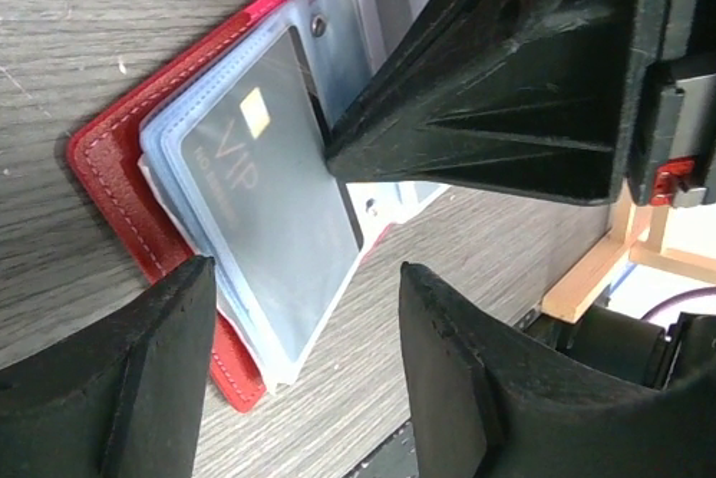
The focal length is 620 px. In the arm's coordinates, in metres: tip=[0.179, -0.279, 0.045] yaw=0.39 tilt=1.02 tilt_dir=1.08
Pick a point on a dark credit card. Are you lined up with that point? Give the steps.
Dark credit card: at (274, 174)
Where the gripper would land, going straight down: (242, 253)
Offset right in the image ≈ 0.014 m
Offset up in the image ≈ 0.018 m
Image right, in the arm's axes = (cos(yaw), sin(yaw)) = (cos(0.39), sin(0.39)) = (0.925, 0.380)
Image up, in the arm's axes = (-sin(yaw), cos(yaw)) = (-0.380, 0.925)
Move = offset right · image right + offset up · image up = 0.014 · (0.925, 0.380) + 0.018 · (-0.380, 0.925) = (0.006, 0.022) m
Goal = tip + move = (0.179, -0.279) + (0.006, 0.022) = (0.185, -0.257) m
Distance to move = √(0.006² + 0.022²) = 0.023 m
Lined up (within 0.02 m)? 0.023 ≥ 0.02, so no
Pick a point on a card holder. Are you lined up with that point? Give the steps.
Card holder: at (122, 188)
Where the gripper would land, going straight down: (242, 253)
Offset right in the image ≈ -0.028 m
Offset up in the image ≈ 0.022 m
Image right, in the arm's axes = (cos(yaw), sin(yaw)) = (cos(0.39), sin(0.39)) = (0.925, 0.380)
Image up, in the arm's axes = (-sin(yaw), cos(yaw)) = (-0.380, 0.925)
Move = offset right · image right + offset up · image up = -0.028 · (0.925, 0.380) + 0.022 · (-0.380, 0.925) = (-0.034, 0.010) m
Goal = tip + move = (0.179, -0.279) + (-0.034, 0.010) = (0.145, -0.269) m
Distance to move = √((-0.034)² + 0.010²) = 0.035 m
Lined up (within 0.02 m)? 0.035 ≥ 0.02, so no
